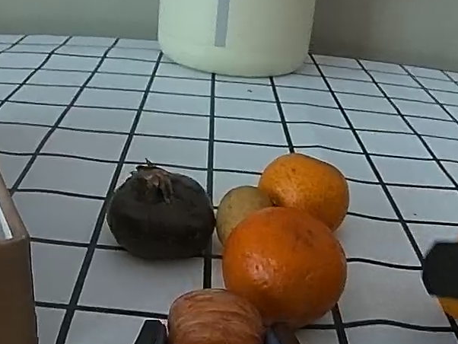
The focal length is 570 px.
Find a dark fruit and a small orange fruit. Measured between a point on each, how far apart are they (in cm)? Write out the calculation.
Dark fruit: at (160, 214), depth ≈ 21.4 cm
Small orange fruit: at (303, 183), depth ≈ 23.0 cm
Offset across the image ≈ 5.8 cm
Depth offset = 23.0 − 21.4 = 1.6 cm
Straight-line distance = √(offset across the image² + depth offset²) = √(5.8² + 1.6²) = 6.0 cm
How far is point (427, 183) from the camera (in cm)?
30.8
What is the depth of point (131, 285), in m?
0.21
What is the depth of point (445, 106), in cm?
44.0
